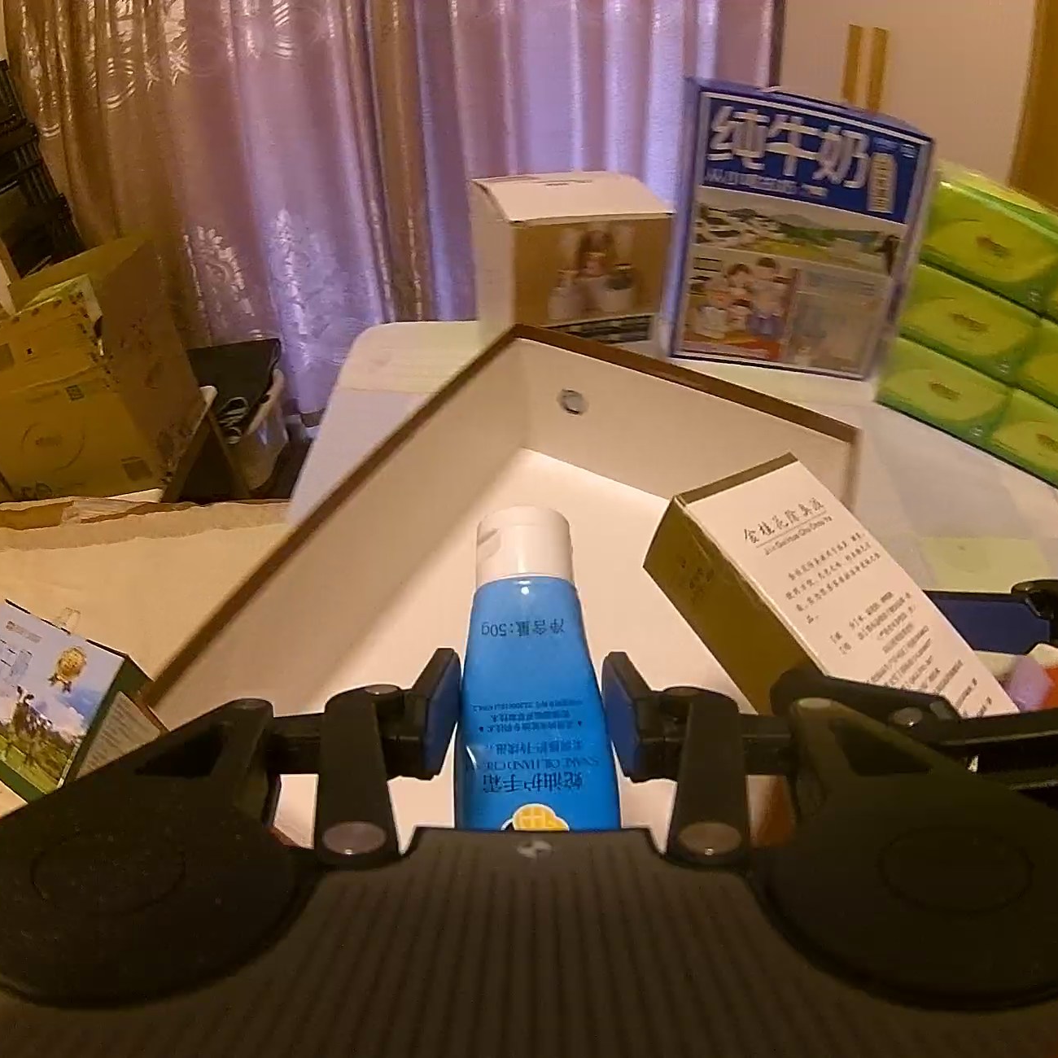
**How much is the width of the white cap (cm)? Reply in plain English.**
The physical width of the white cap comes out to 2.6 cm.

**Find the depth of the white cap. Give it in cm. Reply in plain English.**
The range from the camera to the white cap is 16.4 cm.

